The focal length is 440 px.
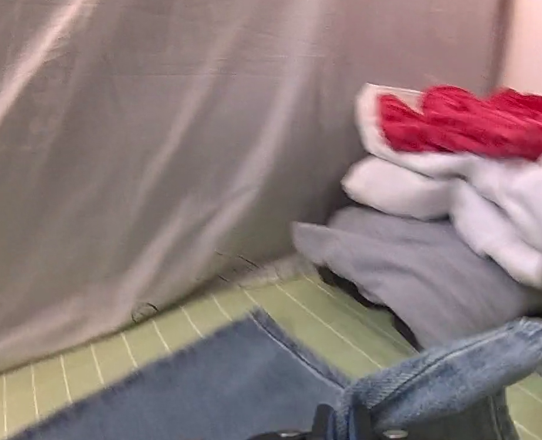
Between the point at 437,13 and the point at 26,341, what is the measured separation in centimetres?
60.7

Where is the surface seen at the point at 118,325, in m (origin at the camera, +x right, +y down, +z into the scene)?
(-0.171, 0.108, 0.453)

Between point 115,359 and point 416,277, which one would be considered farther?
point 115,359

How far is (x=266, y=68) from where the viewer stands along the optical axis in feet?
1.438

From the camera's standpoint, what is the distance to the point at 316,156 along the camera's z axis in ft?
1.608

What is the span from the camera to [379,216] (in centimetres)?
42.6

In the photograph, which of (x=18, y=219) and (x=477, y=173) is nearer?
(x=477, y=173)

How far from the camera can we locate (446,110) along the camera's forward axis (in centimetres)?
34.8

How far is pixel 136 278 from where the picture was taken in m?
0.458

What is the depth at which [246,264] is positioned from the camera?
0.511 meters

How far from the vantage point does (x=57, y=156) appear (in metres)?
0.387

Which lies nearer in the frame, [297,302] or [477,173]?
[477,173]

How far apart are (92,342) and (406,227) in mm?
352

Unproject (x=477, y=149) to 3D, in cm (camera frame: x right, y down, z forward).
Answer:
(15.2, -5.8, 30.1)

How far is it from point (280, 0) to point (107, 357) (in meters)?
0.405

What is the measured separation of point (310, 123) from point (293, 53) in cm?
8.0

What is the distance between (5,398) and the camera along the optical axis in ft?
1.204

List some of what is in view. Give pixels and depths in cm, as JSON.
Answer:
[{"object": "mat", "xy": [100, 362], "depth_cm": 40.9}]
